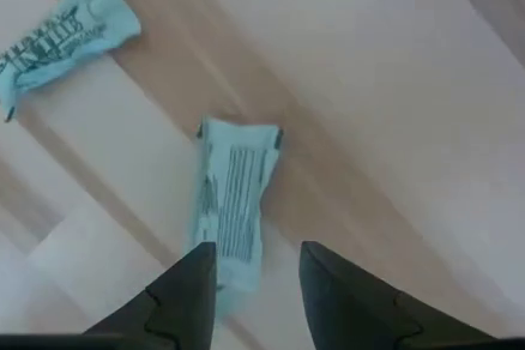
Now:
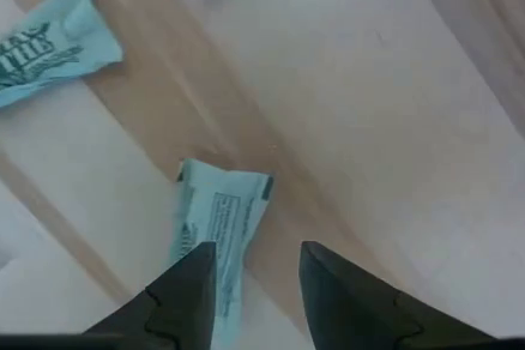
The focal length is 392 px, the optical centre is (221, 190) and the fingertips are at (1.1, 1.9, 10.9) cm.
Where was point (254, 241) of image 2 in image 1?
[269, 188]
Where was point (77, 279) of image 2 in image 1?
[118, 237]
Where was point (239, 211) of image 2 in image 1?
[254, 161]
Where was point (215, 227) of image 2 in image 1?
[233, 177]
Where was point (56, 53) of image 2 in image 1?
[85, 32]
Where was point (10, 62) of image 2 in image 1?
[47, 43]
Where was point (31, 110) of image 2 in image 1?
[67, 86]
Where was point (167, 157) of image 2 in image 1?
[189, 119]
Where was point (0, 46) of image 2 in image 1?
[38, 29]
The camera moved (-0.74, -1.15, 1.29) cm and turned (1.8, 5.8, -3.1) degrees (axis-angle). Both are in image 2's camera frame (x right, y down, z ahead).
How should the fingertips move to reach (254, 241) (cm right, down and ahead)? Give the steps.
In image 1: (269, 188)
Lens distortion: small
Corrected for the turn = (269, 188) rotated by (-1.8, -5.8, 3.1) degrees = (229, 202)
Shift in y = 202 - 241 = -39 px
Pixels from centre = 202 - 190 = 12 px
Depth = (focal length * move down - pixels from centre * move ahead) / shift = (392 * (-1.15) - 12 * 1.29) / (-39) = (-450.8 - 15.48) / (-39) = -466.28 / (-39) = 12.0 cm
Right of the camera = (x - centre x) * depth / focal length = (254 - 221) * 12.0 / 392 = 1.0 cm
Down from the camera = (y - centre y) * depth / focal length = (241 - 190) * 12.0 / 392 = 1.6 cm
Offset = (right, down, depth) - fingertips = (1.0, 1.6, 12.0) - (1.1, 1.9, 10.9) = (-0.1, -0.3, 1.1) cm
Is that point where the fingertips would close? maybe
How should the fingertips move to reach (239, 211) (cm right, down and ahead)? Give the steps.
In image 1: (254, 161)
Lens distortion: small
Corrected for the turn = (254, 161) rotated by (-1.8, -5.8, 3.1) degrees = (215, 174)
Shift in y = 174 - 211 = -37 px
Pixels from centre = 174 - 190 = -16 px
Depth = (focal length * move down - pixels from centre * move ahead) / shift = (392 * (-1.15) - (-16) * 1.29) / (-37) = (-450.8 - (-20.64)) / (-37) = -430.16 / (-37) = 11.6 cm
Right of the camera = (x - centre x) * depth / focal length = (239 - 221) * 11.6 / 392 = 0.5 cm
Down from the camera = (y - centre y) * depth / focal length = (211 - 190) * 11.6 / 392 = 0.6 cm
Offset = (right, down, depth) - fingertips = (0.5, 0.6, 11.6) - (1.1, 1.9, 10.9) = (-0.6, -1.3, 0.7) cm
Is that point where the fingertips would close? maybe
